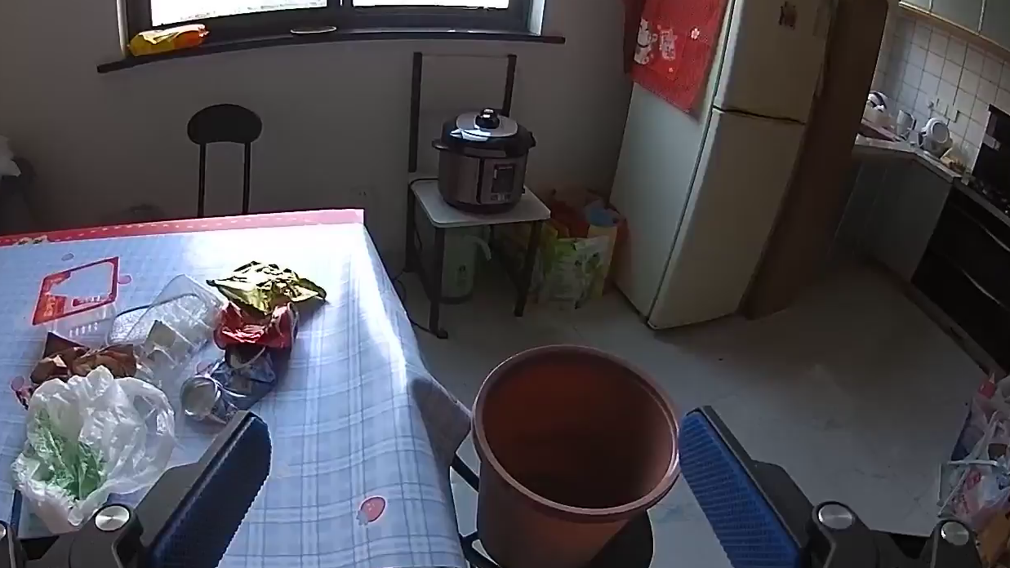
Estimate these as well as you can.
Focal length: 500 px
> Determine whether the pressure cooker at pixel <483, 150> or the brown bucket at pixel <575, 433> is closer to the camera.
brown bucket
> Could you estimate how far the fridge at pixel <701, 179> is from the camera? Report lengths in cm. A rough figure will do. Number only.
146
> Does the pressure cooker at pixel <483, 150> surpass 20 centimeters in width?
yep
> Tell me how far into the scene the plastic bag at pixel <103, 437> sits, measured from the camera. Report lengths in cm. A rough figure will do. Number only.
34
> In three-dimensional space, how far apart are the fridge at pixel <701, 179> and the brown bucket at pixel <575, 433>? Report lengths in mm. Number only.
1085
